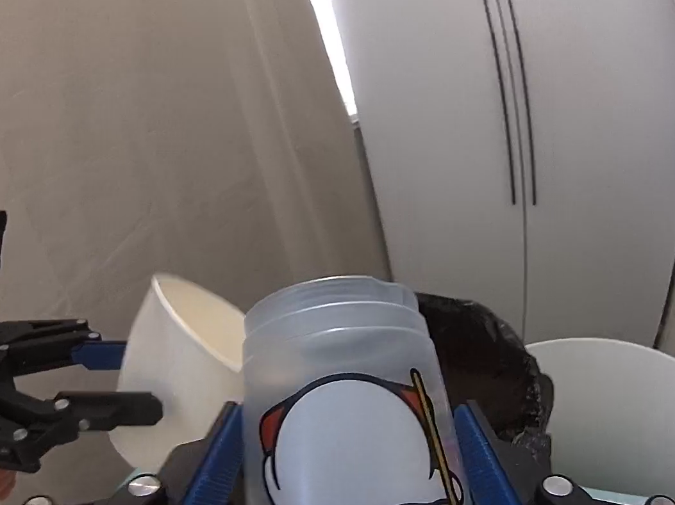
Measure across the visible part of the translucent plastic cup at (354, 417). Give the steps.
Real size ≈ 5.6 cm
Opposite edges: (243, 428), (450, 409)
Size in pixels = √((450 − 243)² + (428 − 409)²) = 208 px
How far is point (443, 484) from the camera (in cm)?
8.9
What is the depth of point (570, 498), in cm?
6.7
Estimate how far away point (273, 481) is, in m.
0.091
